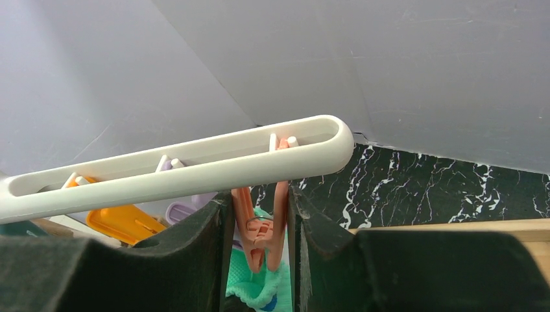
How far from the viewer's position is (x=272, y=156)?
0.356 ft

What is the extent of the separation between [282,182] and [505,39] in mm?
360

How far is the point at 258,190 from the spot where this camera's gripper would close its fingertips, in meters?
0.580

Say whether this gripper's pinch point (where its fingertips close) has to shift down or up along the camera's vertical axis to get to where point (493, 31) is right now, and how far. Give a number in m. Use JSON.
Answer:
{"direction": "up", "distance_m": 0.166}

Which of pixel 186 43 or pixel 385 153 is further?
pixel 186 43

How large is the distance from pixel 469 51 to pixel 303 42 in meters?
0.253

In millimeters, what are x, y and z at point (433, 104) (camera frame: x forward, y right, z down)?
(456, 258, -88)

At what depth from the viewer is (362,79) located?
0.496 m

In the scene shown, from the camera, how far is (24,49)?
47.9 cm

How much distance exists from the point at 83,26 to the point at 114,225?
0.540 metres

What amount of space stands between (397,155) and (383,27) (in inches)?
11.15

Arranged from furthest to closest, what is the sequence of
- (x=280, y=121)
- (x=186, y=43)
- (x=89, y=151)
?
(x=280, y=121)
(x=186, y=43)
(x=89, y=151)

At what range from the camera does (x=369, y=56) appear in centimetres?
44.8

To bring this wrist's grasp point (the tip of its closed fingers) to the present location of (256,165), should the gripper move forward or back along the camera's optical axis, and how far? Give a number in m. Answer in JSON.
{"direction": "back", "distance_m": 0.040}

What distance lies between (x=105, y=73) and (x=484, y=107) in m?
0.686

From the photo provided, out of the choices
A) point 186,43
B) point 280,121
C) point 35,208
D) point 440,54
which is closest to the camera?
point 35,208

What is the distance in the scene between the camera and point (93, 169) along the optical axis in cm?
13.6

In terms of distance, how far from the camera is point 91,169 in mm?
136

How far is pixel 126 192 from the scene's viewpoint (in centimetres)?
12.0

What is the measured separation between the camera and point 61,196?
0.413ft

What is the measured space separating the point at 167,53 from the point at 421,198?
62.7 centimetres

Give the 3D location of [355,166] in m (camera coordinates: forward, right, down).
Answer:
(0.624, 0.178, 0.016)

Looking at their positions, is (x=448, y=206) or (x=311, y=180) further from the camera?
(x=311, y=180)

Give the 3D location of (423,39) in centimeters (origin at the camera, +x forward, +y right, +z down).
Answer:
(37.7, 20.0, -16.1)

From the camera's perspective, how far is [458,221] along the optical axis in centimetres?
46.8

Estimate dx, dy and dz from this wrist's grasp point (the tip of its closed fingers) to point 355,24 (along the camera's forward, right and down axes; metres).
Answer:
(0.263, 0.126, -0.216)
